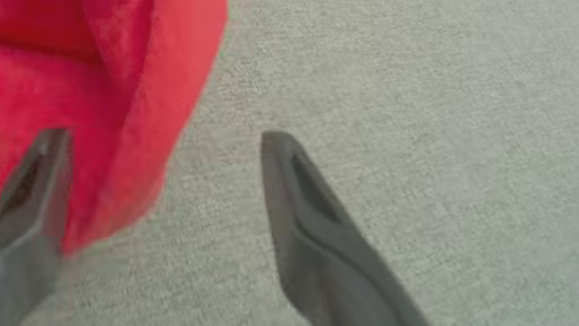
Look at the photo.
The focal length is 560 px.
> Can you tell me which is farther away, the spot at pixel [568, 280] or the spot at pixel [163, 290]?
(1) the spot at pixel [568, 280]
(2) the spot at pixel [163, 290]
1
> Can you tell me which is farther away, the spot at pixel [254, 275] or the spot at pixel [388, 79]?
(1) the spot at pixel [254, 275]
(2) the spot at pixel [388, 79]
2
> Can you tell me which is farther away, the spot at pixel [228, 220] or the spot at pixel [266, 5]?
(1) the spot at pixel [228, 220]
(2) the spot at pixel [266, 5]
2
